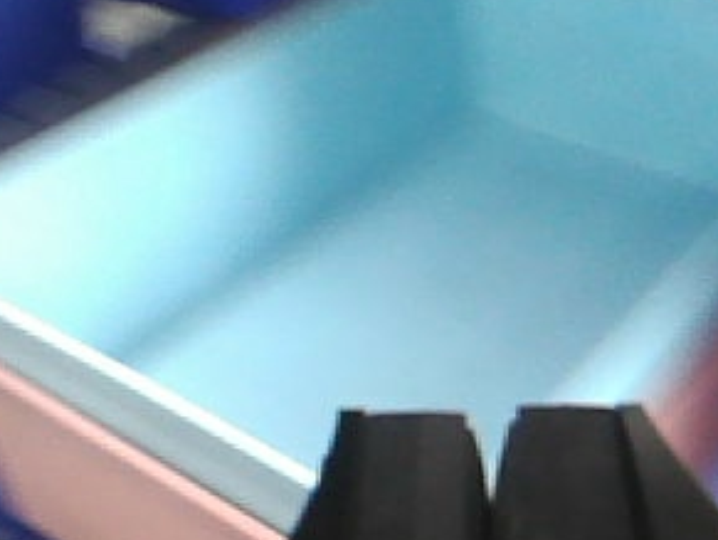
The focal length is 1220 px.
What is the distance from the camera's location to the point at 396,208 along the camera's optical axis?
2.069ft

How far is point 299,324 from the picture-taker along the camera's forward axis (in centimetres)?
55.7

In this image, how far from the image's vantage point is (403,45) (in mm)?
633

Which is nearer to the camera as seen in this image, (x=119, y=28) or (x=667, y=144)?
(x=667, y=144)

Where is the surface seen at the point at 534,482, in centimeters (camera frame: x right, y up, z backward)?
(1.5, -1.8, -10.3)

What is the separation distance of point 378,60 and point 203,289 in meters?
0.153

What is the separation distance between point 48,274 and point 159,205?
5.6 cm

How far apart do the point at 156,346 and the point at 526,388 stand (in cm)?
16.2

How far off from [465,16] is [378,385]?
0.737 ft

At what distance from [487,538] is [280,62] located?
1.563 feet

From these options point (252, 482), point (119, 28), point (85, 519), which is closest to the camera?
point (252, 482)

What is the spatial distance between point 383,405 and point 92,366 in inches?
6.63

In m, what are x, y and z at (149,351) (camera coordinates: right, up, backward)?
(-0.090, -0.035, -0.547)

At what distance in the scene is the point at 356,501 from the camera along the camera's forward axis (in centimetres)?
10.2

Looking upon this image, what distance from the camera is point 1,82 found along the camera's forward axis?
2.479 ft

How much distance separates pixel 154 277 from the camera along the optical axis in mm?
541

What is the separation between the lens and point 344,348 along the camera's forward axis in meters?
0.537

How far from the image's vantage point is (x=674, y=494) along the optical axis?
98mm

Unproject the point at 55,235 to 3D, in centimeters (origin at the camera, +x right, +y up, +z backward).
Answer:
(-12.0, 1.5, -50.3)

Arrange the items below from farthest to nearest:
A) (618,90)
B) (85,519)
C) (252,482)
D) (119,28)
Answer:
(119,28), (618,90), (85,519), (252,482)

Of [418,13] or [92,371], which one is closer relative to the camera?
[92,371]

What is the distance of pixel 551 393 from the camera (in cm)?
51.2
